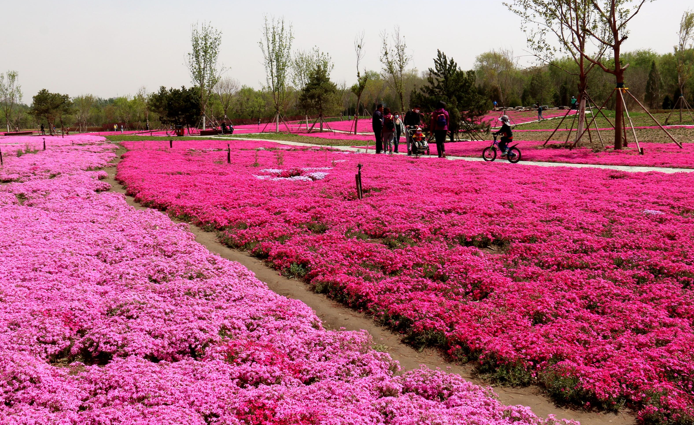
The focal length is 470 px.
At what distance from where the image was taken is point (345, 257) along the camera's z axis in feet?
28.3

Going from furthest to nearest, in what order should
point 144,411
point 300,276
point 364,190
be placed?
point 364,190
point 300,276
point 144,411

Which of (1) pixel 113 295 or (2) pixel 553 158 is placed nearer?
(1) pixel 113 295

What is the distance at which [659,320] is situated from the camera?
5.82 meters

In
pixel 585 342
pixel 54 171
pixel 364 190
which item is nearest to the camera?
pixel 585 342

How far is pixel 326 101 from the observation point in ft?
196

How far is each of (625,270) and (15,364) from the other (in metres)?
8.19

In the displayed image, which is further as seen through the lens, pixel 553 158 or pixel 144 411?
pixel 553 158

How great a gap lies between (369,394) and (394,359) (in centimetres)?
92

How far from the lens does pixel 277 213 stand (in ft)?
39.5

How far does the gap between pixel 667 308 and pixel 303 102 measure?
57.1 metres

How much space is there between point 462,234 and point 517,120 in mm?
55530

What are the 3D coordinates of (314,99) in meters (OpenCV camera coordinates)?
(-4.07, -14.14, 59.63)

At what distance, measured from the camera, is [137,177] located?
1733cm

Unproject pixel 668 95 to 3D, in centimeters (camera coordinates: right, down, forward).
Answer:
(4165, -1515, 6112)

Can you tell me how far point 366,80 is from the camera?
156 feet

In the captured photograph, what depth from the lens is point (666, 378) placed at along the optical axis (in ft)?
15.5

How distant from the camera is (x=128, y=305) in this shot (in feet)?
21.2

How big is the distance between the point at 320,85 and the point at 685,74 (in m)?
38.4

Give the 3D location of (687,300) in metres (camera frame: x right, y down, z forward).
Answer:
(4.55, 1.17, 6.29)

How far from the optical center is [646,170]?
657 inches

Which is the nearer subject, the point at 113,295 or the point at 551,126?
the point at 113,295

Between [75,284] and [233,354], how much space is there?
3.56 m
